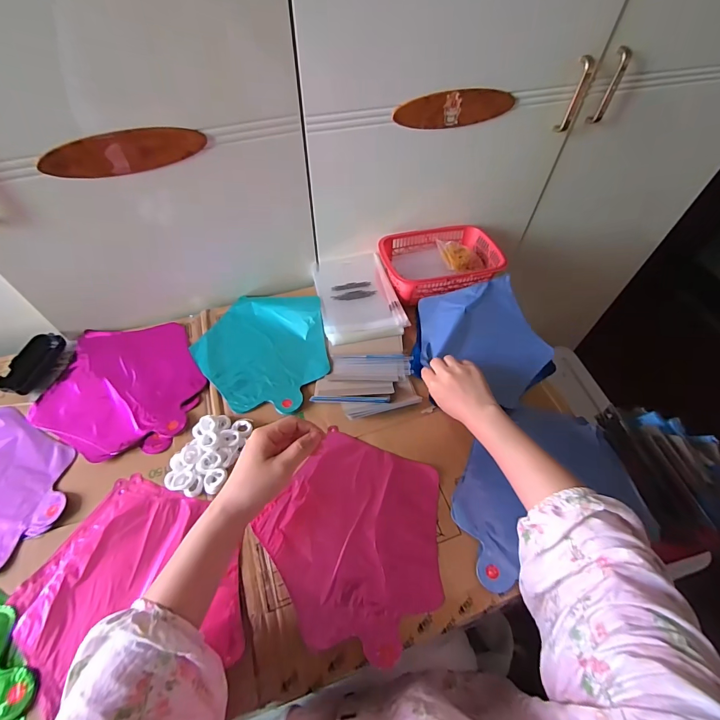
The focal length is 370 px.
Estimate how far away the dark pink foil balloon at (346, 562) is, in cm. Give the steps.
Opposite edges: (331, 429), (331, 647)
True span ≈ 27.3 cm
Span in pixels = 647 - 429 = 218 px
Distance = focal length × true span / span in pixels = 370 × 27.3 / 218 = 46.3 cm
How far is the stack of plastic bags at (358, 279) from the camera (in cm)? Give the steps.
Opposite edges: (354, 255), (372, 339)
True span ≈ 15.7 cm
Span in pixels = √((372 - 354)² + (339 - 255)²) = 86 px
Distance = focal length × true span / span in pixels = 370 × 15.7 / 86 = 67.5 cm
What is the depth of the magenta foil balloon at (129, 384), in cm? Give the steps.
Opposite edges: (35, 402), (198, 401)
True span ≈ 25.6 cm
Span in pixels = √((198 - 35)² + (402 - 401)²) = 163 px
Distance = focal length × true span / span in pixels = 370 × 25.6 / 163 = 58.1 cm
